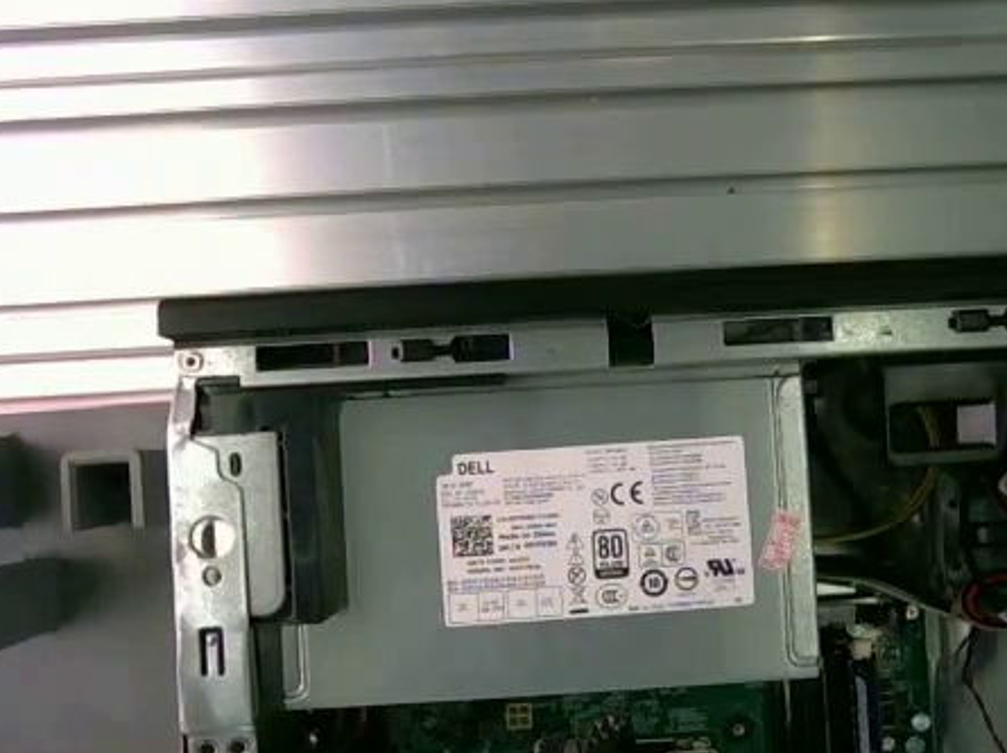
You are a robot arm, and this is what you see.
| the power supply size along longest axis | 4 in |
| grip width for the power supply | 3 in |
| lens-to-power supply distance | 9 in |
